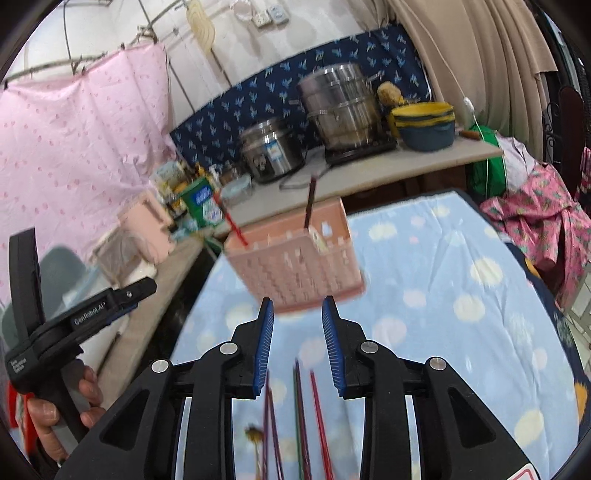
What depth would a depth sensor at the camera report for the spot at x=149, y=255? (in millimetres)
706 mm
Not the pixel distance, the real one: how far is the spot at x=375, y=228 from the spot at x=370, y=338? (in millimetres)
259 mm
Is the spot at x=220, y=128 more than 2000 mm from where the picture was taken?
nope
